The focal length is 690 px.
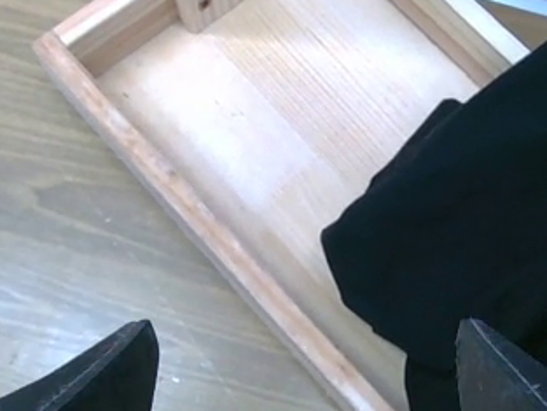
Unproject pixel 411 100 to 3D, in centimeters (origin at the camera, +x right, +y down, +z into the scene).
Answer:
(9.6, -7.3, 47.6)

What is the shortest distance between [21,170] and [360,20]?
25.6 centimetres

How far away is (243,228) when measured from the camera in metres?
0.45

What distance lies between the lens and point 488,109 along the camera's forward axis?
1.031 feet

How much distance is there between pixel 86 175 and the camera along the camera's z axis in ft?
1.54

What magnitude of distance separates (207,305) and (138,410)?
30.3 cm

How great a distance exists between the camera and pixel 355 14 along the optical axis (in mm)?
500

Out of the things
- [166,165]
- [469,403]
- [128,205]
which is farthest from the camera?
[128,205]

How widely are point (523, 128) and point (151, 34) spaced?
0.28m

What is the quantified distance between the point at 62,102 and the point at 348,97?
0.645 ft

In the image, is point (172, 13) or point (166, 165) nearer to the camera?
point (166, 165)

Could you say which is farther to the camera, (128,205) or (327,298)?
(128,205)

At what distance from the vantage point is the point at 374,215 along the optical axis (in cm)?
36.4

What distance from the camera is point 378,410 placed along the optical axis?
1.189 ft

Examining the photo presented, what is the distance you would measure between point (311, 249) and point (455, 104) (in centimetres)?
13.4

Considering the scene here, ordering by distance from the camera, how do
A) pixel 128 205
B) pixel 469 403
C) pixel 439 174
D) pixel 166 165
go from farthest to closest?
pixel 128 205, pixel 166 165, pixel 439 174, pixel 469 403

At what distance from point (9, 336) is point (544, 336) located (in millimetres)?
320

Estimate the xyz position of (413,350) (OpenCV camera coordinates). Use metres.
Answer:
(0.078, 0.081, 0.376)

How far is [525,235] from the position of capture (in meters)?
0.31

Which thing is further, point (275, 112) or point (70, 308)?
point (275, 112)

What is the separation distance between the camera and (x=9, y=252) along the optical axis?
0.45 m

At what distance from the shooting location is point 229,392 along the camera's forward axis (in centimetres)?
41.9

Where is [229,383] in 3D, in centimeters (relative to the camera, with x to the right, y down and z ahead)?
(-2.7, 11.0, 42.1)
